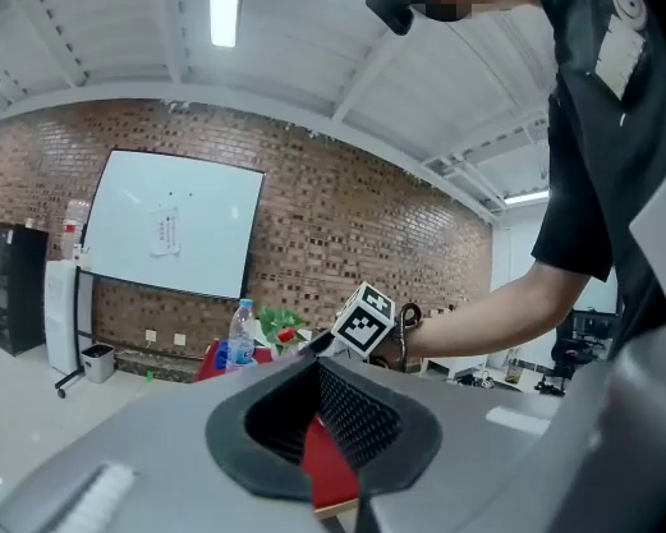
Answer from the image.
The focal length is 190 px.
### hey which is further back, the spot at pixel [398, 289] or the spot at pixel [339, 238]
spot at pixel [398, 289]

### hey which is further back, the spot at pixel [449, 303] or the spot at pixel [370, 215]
spot at pixel [449, 303]

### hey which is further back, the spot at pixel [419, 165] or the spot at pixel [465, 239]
spot at pixel [465, 239]

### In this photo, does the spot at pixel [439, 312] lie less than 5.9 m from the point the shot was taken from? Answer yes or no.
yes

